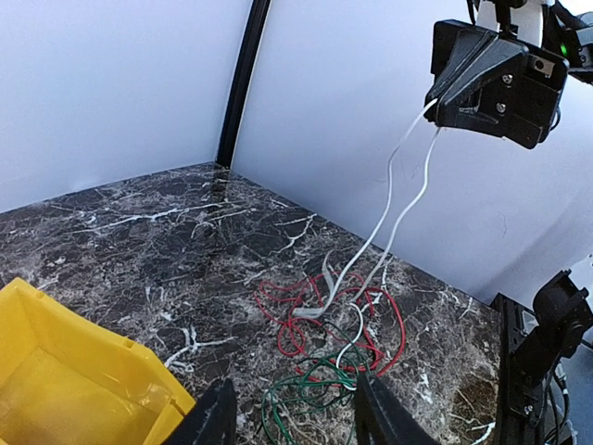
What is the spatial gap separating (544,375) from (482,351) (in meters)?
0.10

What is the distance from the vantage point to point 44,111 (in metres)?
0.39

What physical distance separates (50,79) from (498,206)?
0.80 m

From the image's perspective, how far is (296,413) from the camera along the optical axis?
0.25 metres

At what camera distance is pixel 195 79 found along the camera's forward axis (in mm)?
625

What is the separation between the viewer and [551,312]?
290 millimetres

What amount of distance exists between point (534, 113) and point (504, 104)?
25 mm

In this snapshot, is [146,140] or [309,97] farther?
[309,97]

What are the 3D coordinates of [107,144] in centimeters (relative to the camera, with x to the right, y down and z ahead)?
(-34.3, -15.0, 52.0)

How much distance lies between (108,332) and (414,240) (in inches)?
22.61

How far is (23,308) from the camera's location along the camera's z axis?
0.633ft

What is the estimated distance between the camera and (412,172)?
1.908 ft

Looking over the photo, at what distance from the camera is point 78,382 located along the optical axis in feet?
0.69

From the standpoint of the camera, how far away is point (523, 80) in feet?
0.51

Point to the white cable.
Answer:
(365, 246)

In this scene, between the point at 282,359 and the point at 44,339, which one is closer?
the point at 44,339

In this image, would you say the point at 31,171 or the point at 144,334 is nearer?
the point at 144,334

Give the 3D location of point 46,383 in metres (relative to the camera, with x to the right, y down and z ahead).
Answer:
(-0.208, 0.137, 0.193)
